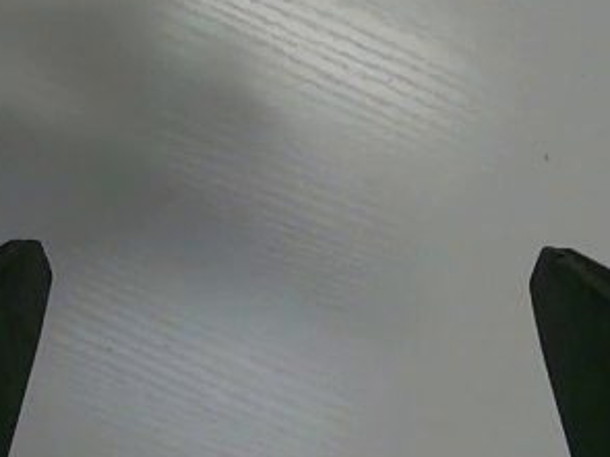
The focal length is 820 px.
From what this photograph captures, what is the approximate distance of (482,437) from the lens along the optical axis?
32.3 cm

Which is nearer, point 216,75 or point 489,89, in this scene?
point 216,75

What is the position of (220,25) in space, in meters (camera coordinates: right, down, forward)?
(-0.027, -0.065, 0.258)

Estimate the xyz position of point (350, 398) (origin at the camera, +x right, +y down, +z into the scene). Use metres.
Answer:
(0.017, 0.062, 0.307)

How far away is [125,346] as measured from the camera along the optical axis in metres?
0.283

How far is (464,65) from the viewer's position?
278 mm

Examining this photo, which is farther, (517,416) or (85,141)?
(517,416)

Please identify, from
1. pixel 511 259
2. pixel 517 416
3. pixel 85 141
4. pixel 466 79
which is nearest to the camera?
pixel 85 141

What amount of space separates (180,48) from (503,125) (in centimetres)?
11.6

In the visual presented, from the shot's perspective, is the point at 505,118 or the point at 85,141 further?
the point at 505,118

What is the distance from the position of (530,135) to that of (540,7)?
0.045 meters

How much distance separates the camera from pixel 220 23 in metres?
0.258

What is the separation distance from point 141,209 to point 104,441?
8.5 cm

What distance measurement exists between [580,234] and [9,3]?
21.6 cm

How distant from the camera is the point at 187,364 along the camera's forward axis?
0.289 metres

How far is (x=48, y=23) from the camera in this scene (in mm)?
247

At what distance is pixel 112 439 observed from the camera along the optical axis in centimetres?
29.2

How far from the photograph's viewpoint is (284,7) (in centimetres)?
26.0

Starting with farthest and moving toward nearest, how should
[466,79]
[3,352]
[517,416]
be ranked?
[517,416], [466,79], [3,352]

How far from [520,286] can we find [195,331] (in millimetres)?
121

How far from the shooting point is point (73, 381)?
0.927 ft

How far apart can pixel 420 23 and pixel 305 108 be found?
4.9 cm

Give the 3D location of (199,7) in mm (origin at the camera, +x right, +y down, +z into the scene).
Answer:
(-34, -71, 255)
